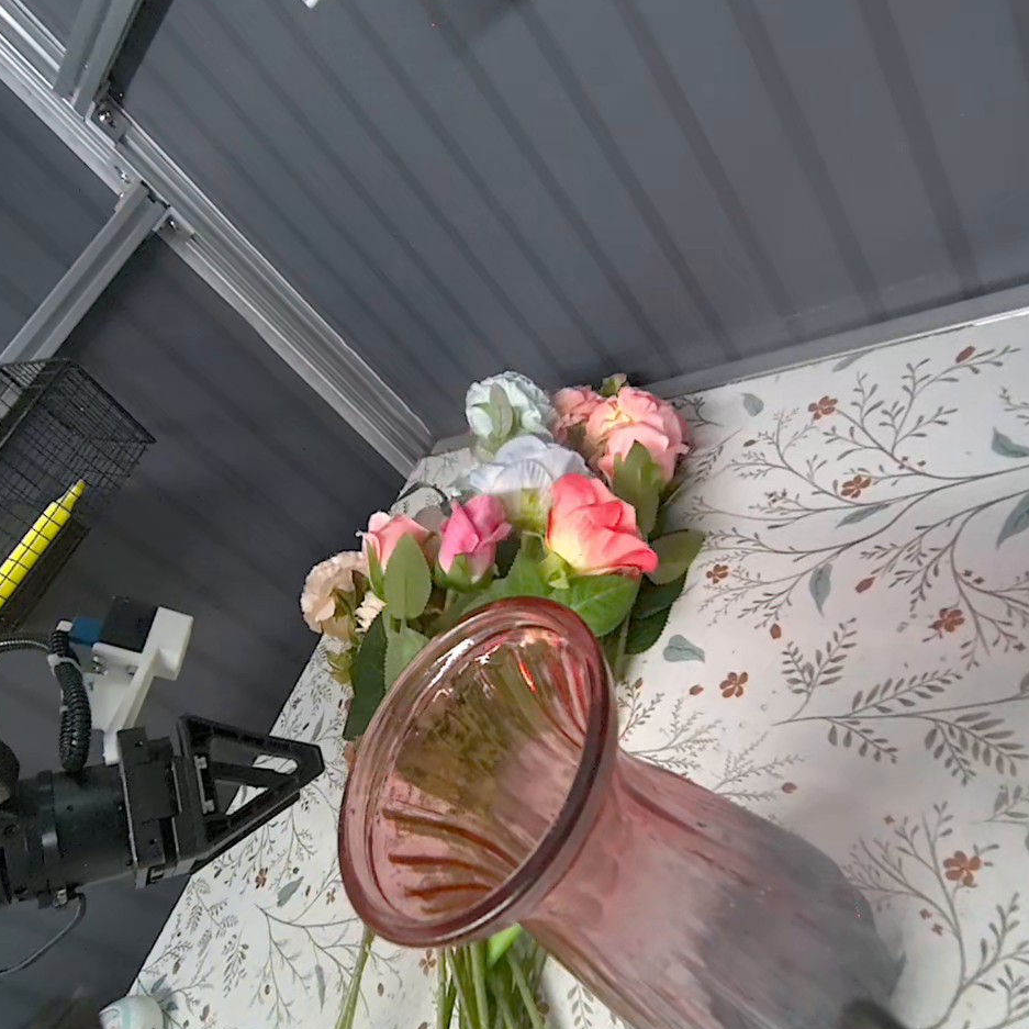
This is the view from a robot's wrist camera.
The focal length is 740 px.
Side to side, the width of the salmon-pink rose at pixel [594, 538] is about fifty-three millimetres.
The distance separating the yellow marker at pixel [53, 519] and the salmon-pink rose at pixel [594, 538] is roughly four hundred eight millimetres.
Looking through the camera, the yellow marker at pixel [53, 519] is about five hundred sixty-two millimetres away.
